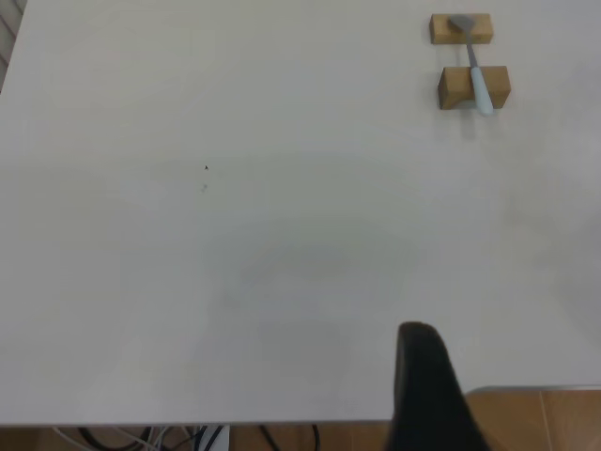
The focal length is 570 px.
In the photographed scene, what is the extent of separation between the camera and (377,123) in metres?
0.571

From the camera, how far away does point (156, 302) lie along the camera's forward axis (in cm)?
49.2

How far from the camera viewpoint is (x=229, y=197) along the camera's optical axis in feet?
1.757

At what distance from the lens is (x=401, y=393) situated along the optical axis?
96mm

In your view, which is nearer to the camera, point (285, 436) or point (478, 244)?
point (478, 244)

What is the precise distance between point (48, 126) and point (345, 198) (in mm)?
302

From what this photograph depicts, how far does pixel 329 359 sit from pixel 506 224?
7.99 inches

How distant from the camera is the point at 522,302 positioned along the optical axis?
19.24 inches

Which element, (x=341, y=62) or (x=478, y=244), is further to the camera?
(x=341, y=62)

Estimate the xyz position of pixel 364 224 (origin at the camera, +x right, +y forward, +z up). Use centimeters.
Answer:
(5.3, 52.3, 0.7)

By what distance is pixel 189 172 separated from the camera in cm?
54.8

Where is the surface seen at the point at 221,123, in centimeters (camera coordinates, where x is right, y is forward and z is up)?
(-8.5, 57.2, 10.8)

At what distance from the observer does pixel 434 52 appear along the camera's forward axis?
610 mm

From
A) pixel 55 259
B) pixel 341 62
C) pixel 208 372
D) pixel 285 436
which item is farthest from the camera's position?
pixel 285 436

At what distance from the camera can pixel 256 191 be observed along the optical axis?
21.22 inches

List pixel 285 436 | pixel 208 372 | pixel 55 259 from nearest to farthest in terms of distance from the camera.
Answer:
pixel 208 372 < pixel 55 259 < pixel 285 436

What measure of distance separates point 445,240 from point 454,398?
43.4 centimetres

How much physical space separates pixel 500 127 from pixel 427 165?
0.087m

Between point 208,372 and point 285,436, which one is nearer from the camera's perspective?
point 208,372

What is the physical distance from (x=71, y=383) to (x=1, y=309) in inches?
3.70

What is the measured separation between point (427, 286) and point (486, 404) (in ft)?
2.322

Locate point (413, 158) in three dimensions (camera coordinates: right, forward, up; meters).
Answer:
(0.103, 0.553, 0.071)

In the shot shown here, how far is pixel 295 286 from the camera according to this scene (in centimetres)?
49.7
